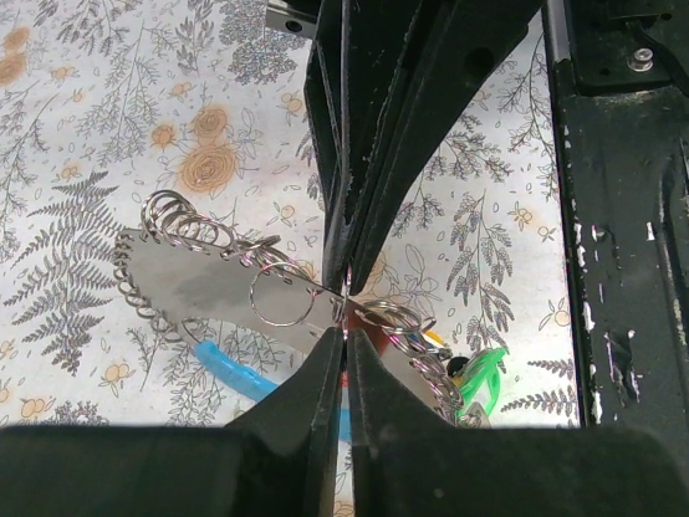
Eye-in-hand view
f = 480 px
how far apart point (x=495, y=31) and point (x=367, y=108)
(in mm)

36mm

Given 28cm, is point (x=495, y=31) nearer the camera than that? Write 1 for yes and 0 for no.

1

